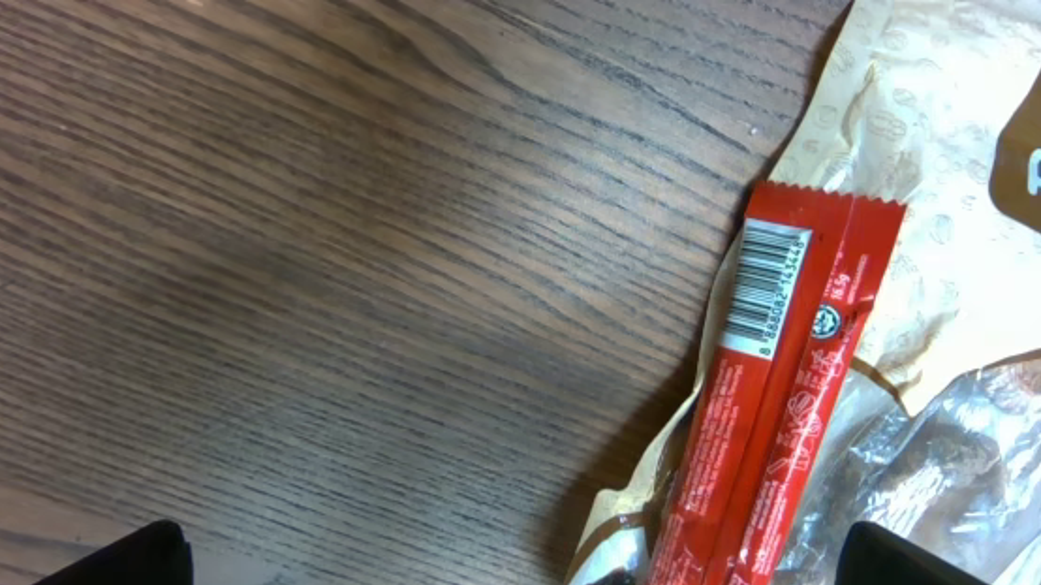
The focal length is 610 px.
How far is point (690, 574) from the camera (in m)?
0.16
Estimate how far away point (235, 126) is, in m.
0.15
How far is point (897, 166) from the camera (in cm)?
14.0
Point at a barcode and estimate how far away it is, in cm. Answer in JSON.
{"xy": [773, 243], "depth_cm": 14.9}
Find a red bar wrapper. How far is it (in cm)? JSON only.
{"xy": [818, 236], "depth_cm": 14.4}
